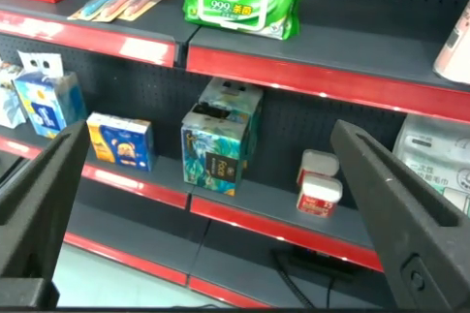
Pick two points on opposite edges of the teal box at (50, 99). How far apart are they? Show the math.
True size ≈ 15.3 cm
Edge pixels: (26, 110), (79, 88)
Apparent size = √((79 - 26)² + (110 - 88)²) = 57 px
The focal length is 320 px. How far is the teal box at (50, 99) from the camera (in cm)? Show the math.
Depth = focal length · true size / apparent size = 320 · 15.3 / 57 = 85.9 cm
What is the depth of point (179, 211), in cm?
114.9
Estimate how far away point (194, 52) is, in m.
0.507
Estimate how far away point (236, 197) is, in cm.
77.1
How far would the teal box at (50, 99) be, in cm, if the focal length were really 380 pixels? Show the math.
Depth = focal length · true size / apparent size = 380 · 15.3 / 57 = 102.0 cm
